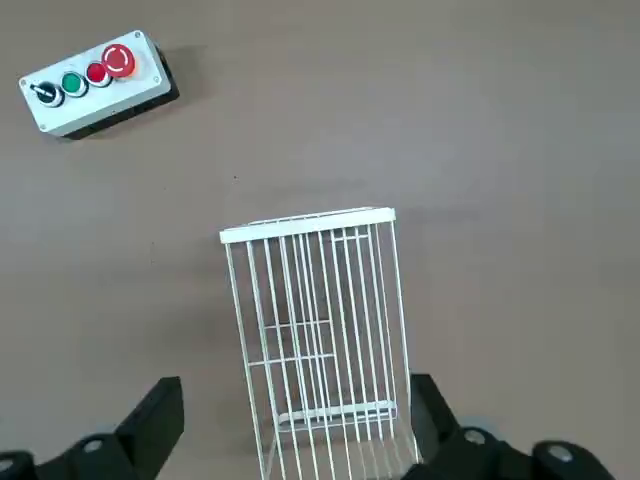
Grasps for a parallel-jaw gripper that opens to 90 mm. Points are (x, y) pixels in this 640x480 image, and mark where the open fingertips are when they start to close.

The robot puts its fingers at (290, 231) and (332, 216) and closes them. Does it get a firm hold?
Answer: No

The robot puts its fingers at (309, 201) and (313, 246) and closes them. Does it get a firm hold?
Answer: Yes

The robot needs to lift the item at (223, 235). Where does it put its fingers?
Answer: [[305, 208], [310, 240]]

